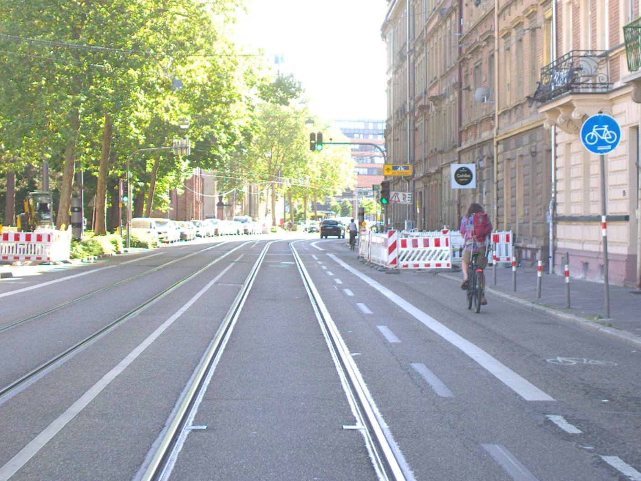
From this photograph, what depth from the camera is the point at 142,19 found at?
2101 inches

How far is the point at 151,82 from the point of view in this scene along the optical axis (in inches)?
2079

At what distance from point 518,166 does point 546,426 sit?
40114mm

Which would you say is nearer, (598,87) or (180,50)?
(598,87)

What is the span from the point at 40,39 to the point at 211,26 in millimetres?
12573

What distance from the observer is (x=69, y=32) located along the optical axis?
50.8 metres

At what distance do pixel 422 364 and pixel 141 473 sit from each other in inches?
298

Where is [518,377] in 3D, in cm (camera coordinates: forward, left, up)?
(1562, -196, -135)

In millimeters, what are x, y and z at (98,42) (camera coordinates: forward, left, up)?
(49527, 7044, 6223)

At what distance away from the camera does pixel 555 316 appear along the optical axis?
84.9ft

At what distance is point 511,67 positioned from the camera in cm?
5283

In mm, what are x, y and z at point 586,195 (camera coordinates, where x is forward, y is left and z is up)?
(39347, -6657, 1112)

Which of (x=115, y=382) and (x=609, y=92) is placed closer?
(x=115, y=382)

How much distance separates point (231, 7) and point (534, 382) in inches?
1788

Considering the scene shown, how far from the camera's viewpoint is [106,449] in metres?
10.4

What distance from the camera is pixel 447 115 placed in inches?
3025

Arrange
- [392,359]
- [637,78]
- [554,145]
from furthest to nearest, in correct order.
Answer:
[554,145]
[637,78]
[392,359]

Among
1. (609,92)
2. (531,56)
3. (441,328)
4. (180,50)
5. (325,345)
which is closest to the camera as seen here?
(325,345)

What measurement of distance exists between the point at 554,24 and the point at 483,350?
27289mm

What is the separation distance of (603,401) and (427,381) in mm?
1860

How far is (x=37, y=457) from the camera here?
994 cm

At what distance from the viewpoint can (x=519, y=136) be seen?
50747 mm

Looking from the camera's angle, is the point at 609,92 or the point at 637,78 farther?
the point at 609,92
